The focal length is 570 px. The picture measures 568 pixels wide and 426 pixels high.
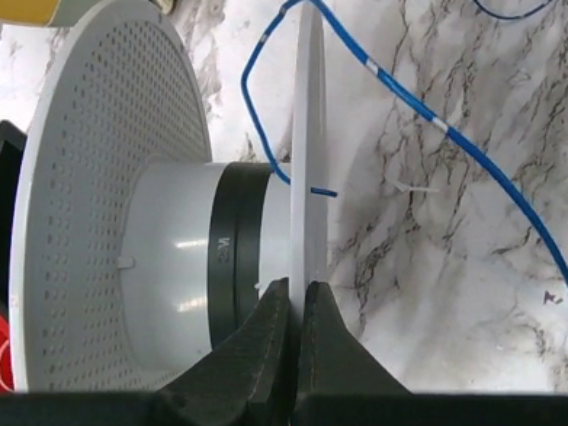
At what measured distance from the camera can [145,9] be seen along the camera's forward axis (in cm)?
20.0

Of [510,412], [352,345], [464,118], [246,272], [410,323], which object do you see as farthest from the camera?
[410,323]

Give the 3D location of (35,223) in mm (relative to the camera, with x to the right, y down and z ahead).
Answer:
(-58, 2, 138)

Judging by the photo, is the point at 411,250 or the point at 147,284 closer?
the point at 147,284

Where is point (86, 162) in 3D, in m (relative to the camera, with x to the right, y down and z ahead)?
(-0.055, -0.014, 0.164)

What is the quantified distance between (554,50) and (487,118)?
4.7cm

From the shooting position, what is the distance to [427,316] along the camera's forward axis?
1.053 feet

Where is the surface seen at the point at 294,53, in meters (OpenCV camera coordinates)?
(0.007, -0.100, 0.360)

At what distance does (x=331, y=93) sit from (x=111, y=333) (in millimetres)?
217

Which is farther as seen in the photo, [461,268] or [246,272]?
[461,268]

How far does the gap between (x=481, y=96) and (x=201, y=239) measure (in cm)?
18.7

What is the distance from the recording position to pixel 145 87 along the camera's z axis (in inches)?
7.92

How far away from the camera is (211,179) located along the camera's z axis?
0.657ft

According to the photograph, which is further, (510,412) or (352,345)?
(352,345)

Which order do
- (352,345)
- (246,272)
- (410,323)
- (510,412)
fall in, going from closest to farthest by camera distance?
(510,412), (352,345), (246,272), (410,323)

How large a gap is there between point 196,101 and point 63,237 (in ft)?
0.371

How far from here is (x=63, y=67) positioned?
15.1 cm

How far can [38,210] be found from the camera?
0.139m

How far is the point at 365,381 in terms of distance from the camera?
0.082m

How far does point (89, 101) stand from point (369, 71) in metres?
0.205

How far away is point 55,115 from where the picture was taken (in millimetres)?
149

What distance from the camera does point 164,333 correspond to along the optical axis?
0.627 feet
